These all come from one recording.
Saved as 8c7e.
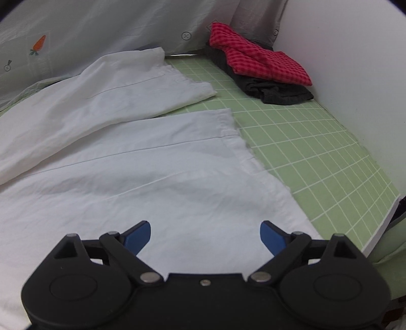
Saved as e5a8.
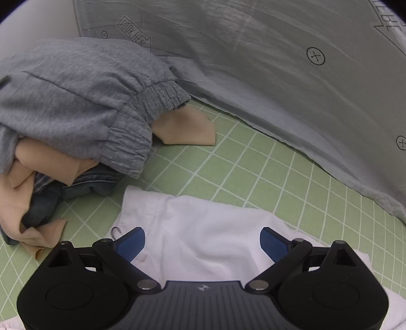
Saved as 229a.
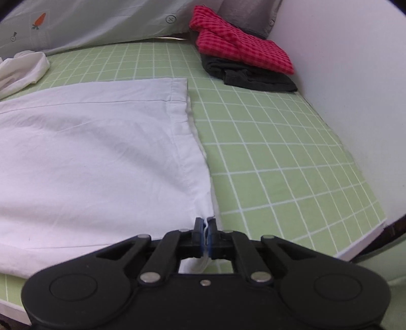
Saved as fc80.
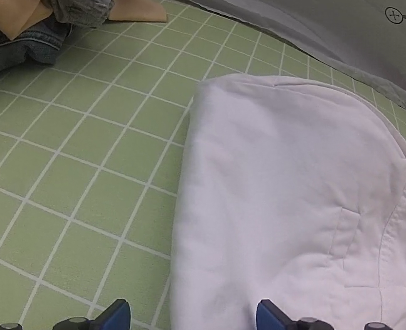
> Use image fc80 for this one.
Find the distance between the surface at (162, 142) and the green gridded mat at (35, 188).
The vector from the surface at (162, 142) to the green gridded mat at (35, 188) has a length of 107 millimeters.
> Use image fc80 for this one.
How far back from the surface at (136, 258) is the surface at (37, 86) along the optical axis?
From the viewpoint, the surface at (37, 86) is farther than the surface at (136, 258) by approximately 77 millimeters.
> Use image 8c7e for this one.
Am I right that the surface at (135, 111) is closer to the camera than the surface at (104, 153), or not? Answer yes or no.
no
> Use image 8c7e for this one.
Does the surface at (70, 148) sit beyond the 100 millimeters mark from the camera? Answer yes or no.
yes
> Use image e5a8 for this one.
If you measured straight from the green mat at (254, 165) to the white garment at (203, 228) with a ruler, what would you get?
Taking depth into account, the green mat at (254, 165) and the white garment at (203, 228) are 137 millimeters apart.
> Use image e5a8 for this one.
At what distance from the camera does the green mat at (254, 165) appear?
In camera coordinates, the green mat at (254, 165) has a depth of 275 millimeters.
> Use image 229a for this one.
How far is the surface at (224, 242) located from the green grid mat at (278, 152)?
From the surface at (224, 242) to the green grid mat at (278, 152) it is 204 millimeters.
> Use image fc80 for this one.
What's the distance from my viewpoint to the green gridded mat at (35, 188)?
From where the picture was taken, the green gridded mat at (35, 188) is about 203 millimeters away.
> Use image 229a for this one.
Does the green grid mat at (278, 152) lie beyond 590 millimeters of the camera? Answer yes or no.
no
